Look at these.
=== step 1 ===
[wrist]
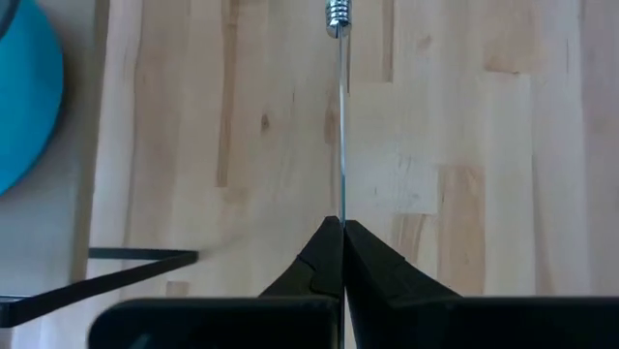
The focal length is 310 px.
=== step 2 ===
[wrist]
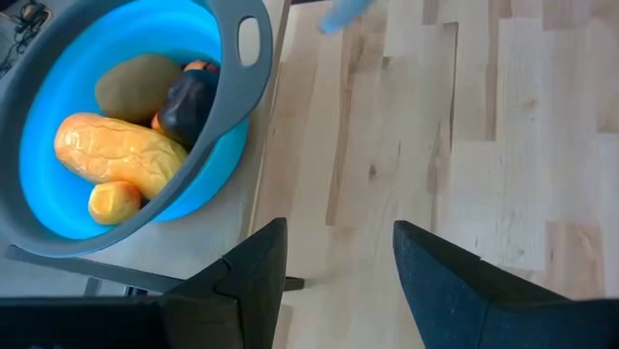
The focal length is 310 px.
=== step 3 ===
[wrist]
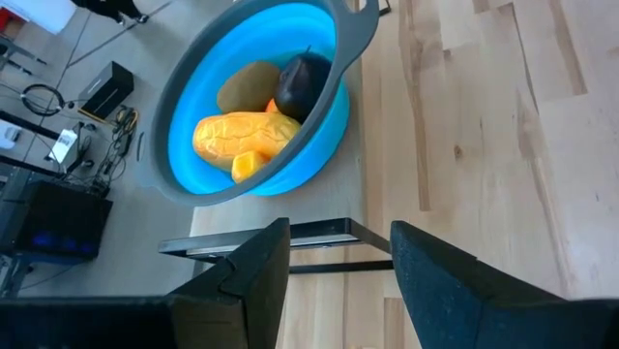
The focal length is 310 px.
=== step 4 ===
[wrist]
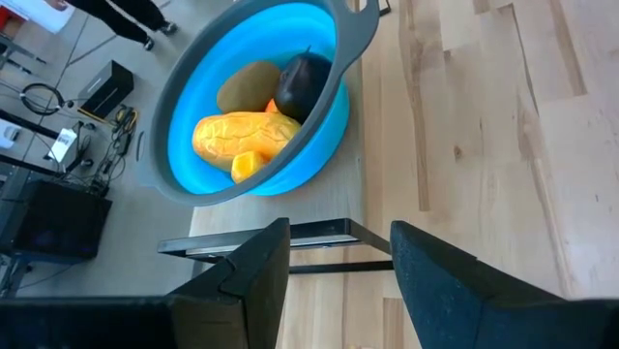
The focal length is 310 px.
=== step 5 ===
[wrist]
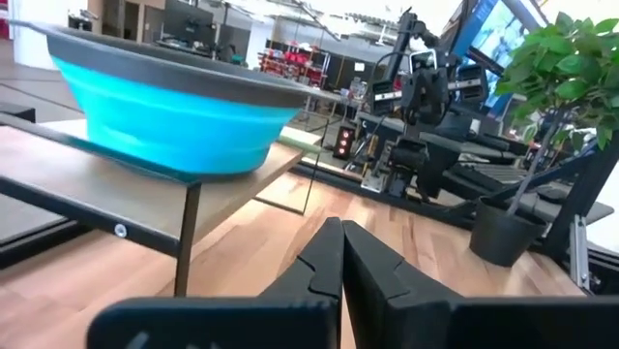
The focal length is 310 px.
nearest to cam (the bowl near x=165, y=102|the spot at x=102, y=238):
the bowl near x=165, y=102
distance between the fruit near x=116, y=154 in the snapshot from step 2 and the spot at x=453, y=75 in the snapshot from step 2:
35.1 cm
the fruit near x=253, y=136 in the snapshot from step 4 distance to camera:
24.5 cm
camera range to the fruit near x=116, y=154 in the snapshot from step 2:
21.1 cm
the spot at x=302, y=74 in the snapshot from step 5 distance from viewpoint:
356.3 cm
